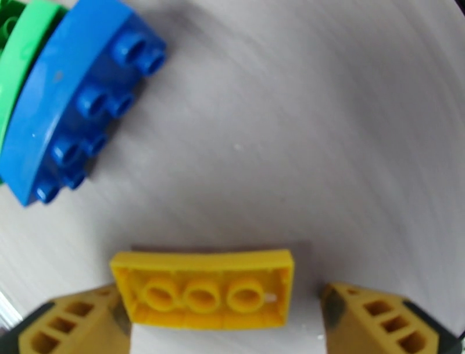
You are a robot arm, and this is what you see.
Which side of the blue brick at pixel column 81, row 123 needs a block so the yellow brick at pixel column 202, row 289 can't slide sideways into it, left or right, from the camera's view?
Right.

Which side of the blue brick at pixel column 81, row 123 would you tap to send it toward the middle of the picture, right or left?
Left.

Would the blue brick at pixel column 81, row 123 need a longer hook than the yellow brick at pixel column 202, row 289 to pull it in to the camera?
No.

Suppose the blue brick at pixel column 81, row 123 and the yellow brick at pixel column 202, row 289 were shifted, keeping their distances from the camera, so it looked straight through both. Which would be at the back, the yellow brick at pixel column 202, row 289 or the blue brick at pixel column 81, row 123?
The yellow brick.

